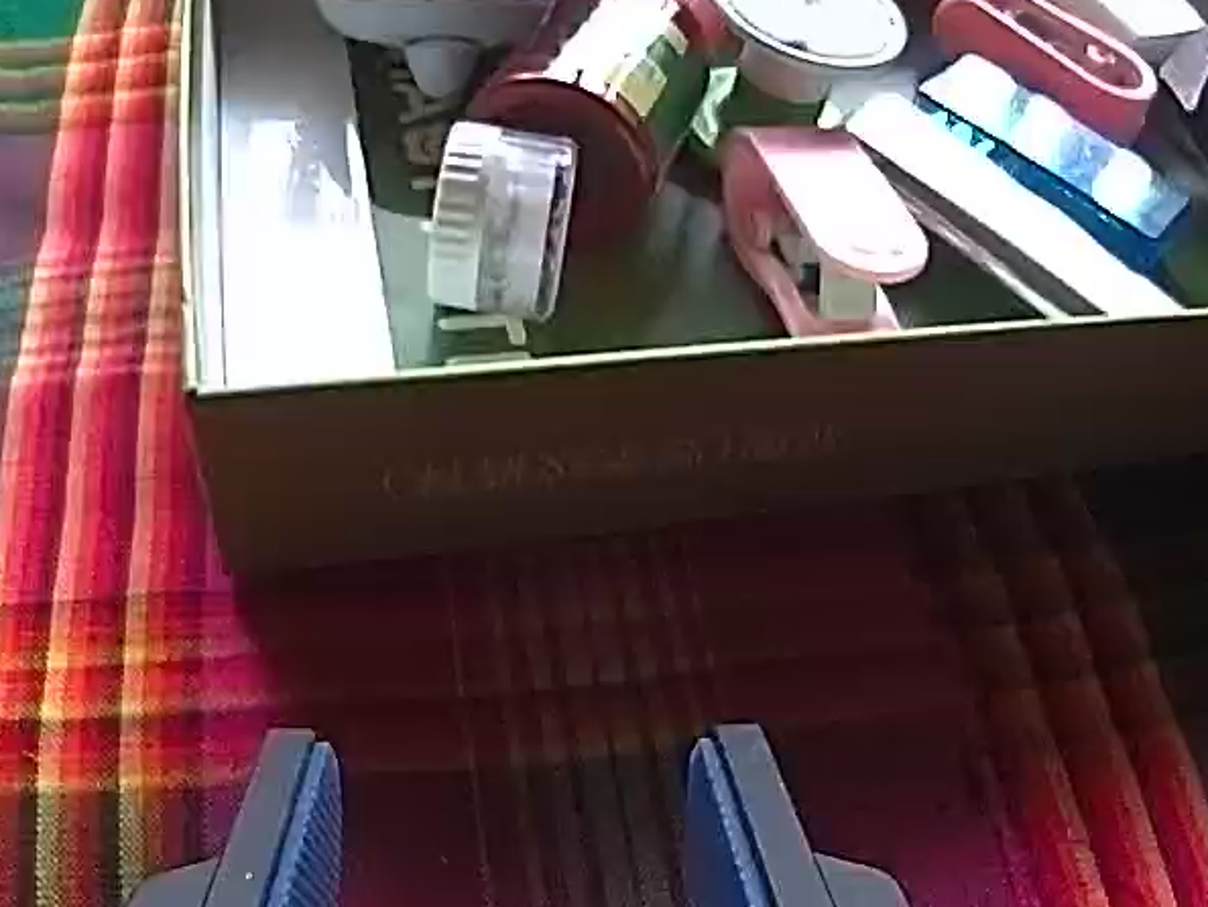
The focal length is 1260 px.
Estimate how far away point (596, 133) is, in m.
0.183
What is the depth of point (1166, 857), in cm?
14.1
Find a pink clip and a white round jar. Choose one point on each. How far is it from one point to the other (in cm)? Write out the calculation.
Pink clip: pixel (822, 230), depth ≈ 17.1 cm
White round jar: pixel (499, 216), depth ≈ 17.3 cm
Difference in the image plane ≈ 4.5 cm
Depth difference = 17.3 - 17.1 = 0.2 cm
Total distance = sqrt(difference in the image plane^2 + depth difference^2) = sqrt(4.5^2 + 0.2^2) = 4.5 cm
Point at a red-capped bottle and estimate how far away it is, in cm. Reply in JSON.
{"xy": [600, 76], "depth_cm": 18.1}
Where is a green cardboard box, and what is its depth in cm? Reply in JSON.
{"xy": [834, 452], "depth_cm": 16.2}
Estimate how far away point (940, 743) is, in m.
0.151
